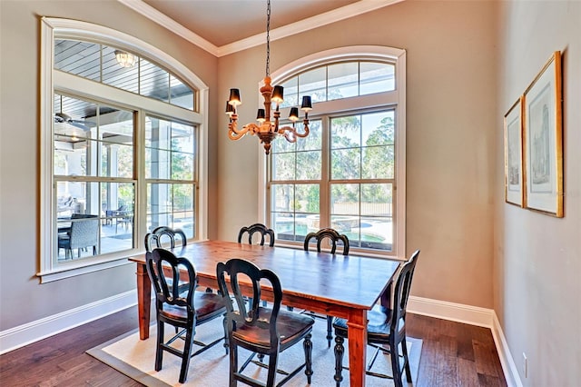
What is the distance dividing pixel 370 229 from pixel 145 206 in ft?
9.38

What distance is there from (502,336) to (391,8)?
3.52m

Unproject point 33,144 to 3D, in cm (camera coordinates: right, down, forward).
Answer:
(-236, -44, 277)

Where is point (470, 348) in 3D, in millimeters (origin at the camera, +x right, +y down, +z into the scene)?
(1570, 1349, 2635)

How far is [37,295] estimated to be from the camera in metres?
2.83

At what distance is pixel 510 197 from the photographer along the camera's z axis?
7.52 ft

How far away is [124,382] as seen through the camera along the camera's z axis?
7.15ft

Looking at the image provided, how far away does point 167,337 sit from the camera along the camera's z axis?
2.82 m

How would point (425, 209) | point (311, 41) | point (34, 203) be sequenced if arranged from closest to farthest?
point (34, 203), point (425, 209), point (311, 41)

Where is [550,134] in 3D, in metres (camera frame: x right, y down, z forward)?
(1.22, -0.27, 1.42)

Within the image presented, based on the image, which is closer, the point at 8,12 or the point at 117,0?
the point at 8,12

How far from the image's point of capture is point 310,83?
13.6 ft

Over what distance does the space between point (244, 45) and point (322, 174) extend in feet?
7.59

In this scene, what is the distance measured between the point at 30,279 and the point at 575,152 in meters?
3.97

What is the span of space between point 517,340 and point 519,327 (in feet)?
0.38

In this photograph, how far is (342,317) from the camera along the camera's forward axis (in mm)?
1789

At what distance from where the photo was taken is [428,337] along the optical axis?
2846 millimetres

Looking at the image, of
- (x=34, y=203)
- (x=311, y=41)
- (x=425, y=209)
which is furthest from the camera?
(x=311, y=41)

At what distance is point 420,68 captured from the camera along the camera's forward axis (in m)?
3.36

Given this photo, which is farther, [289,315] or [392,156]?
[392,156]

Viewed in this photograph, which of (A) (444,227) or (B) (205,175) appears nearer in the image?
(A) (444,227)

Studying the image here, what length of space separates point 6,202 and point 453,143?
4.26 metres

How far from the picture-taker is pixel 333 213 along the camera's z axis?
3.99 metres
